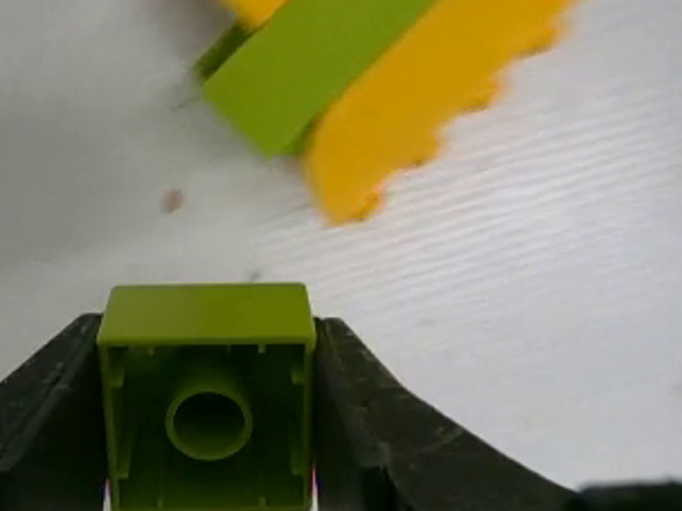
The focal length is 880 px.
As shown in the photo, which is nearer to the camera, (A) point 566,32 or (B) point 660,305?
(A) point 566,32

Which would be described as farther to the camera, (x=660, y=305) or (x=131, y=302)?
(x=660, y=305)

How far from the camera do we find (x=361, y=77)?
0.542 feet

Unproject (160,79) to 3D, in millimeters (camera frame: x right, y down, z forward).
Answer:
(-39, -38, 188)

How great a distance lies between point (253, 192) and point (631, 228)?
0.308 ft

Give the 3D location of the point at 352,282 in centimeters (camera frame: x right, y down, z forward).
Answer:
(0.2, 0.6, 21.3)

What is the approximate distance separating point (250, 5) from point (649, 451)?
16.7 cm

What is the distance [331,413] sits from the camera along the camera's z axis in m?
0.108

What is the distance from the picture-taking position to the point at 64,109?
185 mm

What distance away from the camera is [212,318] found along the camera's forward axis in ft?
0.432

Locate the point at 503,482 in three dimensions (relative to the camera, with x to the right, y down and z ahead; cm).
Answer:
(1.4, 2.0, 8.0)

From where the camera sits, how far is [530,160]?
212 mm

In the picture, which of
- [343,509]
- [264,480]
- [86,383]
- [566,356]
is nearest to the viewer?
[343,509]

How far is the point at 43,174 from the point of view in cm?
18.9

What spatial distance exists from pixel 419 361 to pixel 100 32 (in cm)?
11.1

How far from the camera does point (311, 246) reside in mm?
208

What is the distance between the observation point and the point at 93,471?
0.393 feet

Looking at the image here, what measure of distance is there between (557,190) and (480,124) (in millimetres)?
26

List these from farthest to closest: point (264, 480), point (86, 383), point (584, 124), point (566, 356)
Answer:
point (566, 356), point (584, 124), point (264, 480), point (86, 383)

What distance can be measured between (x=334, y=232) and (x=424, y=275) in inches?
1.00

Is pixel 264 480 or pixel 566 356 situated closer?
pixel 264 480

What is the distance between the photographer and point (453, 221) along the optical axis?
0.213 metres

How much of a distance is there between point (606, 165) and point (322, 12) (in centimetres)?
9.0
